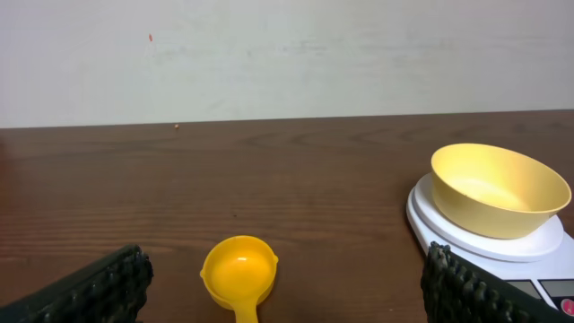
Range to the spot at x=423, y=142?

~52.0 cm

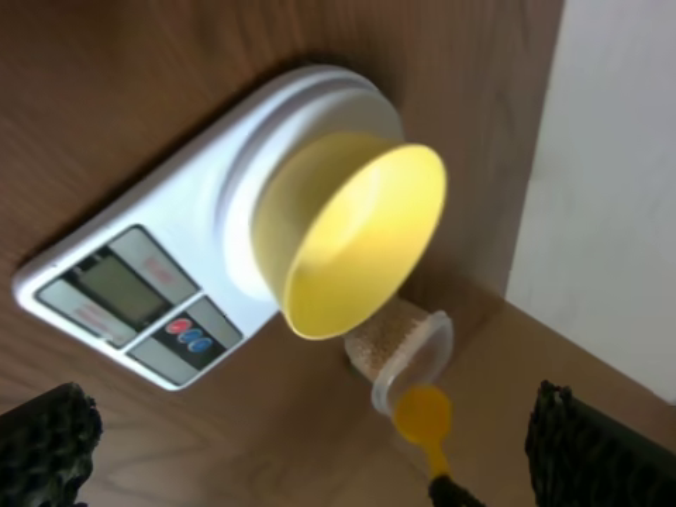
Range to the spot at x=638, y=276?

~65.5 cm

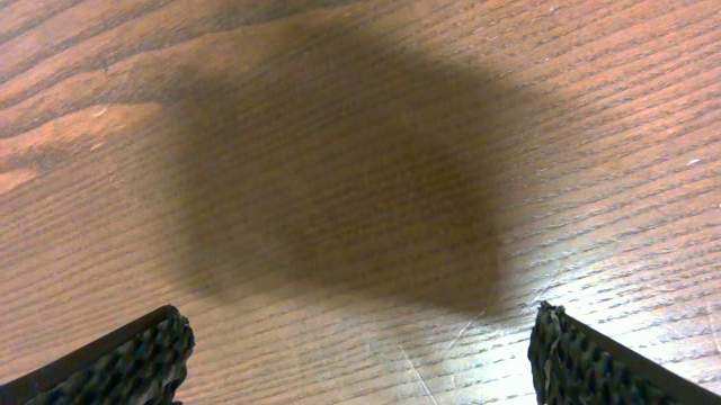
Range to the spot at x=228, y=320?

~13.7 cm

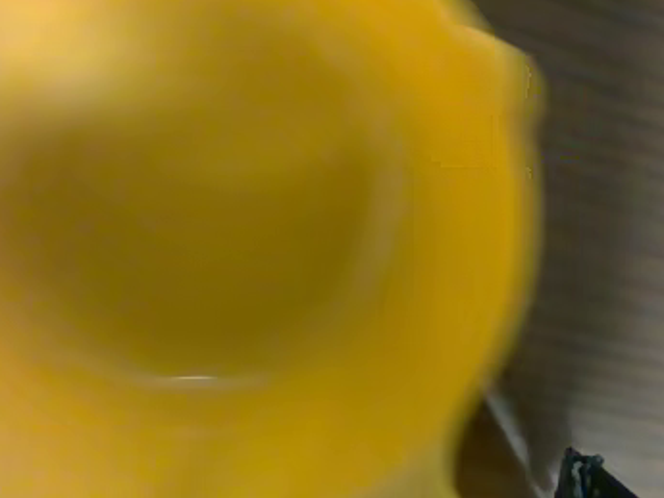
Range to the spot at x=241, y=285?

~9.1 cm

